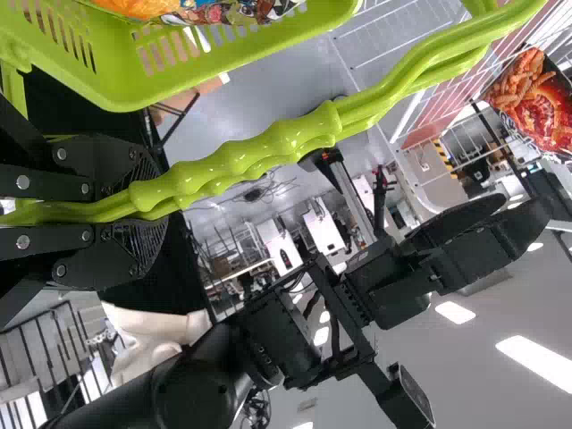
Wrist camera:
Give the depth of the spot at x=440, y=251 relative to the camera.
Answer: about 24.4 centimeters
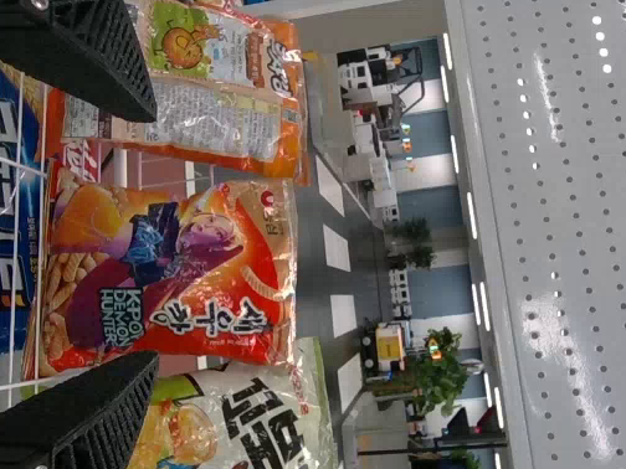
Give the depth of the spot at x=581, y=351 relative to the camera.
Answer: about 38.3 centimeters
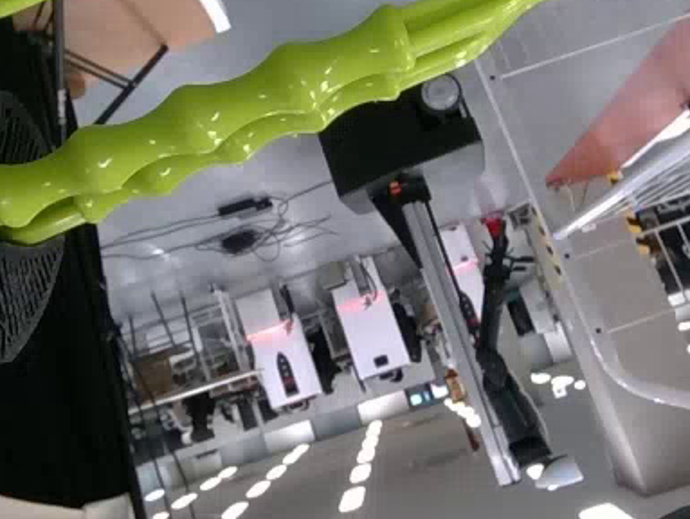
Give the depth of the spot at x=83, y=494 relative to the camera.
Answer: about 108.0 centimeters
